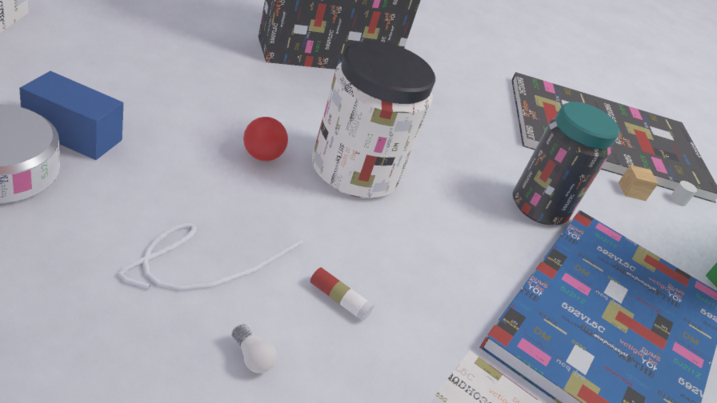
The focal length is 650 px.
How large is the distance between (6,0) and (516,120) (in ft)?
1.84

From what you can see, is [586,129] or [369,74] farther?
[586,129]

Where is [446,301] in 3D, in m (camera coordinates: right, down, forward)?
(0.070, 0.080, 0.514)

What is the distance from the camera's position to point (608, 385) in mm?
472

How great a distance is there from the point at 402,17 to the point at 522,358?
0.42 m

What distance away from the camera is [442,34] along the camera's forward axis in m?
0.92

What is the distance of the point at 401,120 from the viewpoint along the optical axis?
0.53 meters

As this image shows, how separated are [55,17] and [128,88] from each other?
5.65 inches

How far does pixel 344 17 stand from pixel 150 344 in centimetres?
43.6

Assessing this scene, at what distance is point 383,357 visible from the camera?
45.6 cm

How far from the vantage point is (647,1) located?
132.4cm

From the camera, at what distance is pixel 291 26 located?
2.311 ft

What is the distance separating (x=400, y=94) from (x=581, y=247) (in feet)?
0.74

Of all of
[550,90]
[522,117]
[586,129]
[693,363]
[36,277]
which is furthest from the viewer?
[550,90]

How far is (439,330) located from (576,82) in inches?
21.95

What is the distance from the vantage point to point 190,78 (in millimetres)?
661

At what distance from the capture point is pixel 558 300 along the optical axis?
20.83 inches

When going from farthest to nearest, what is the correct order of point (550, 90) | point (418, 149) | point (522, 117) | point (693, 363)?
point (550, 90) > point (522, 117) > point (418, 149) > point (693, 363)

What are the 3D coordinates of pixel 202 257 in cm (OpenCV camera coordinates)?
(-11.6, 4.1, 48.2)

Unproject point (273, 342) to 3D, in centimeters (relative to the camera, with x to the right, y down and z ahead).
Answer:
(-5.8, 9.6, 44.1)

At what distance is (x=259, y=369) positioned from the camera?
16.08 inches

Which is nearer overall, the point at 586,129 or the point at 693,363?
the point at 693,363

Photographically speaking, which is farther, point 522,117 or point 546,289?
point 522,117
